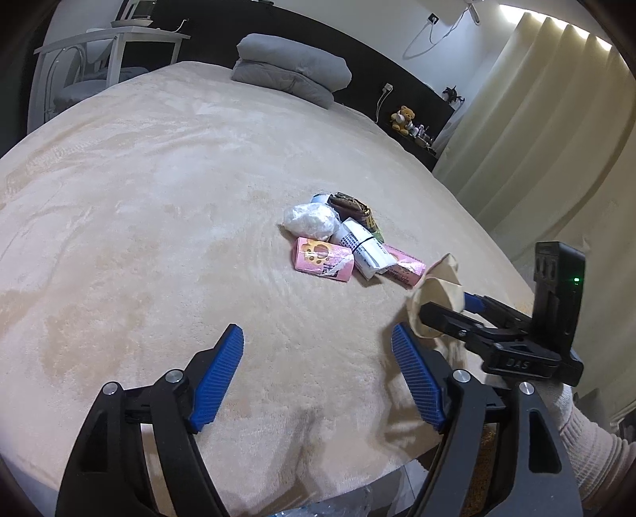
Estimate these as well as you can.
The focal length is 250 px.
Query: Could you tell me the width of the pink cookie box at (x=314, y=257) (centimeters)? Format: JSON
Result: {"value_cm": 3.8}
Query: From the image, estimate how long the pink cookie box at (x=314, y=257) really is. (in centimeters) Format: JSON
Result: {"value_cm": 6.4}
Query: Distance of the teddy bear at (x=402, y=119) from the lens (centimeters)? Format: JSON
Result: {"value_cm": 175.8}
Query: From the camera, how far is the pink cookie box at (x=314, y=257) (centimeters)? Format: JSON
Result: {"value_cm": 25.2}
Query: In this picture, how far from the camera is the cream bed cover (centimeters)? Format: JSON
Result: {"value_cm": 17.5}
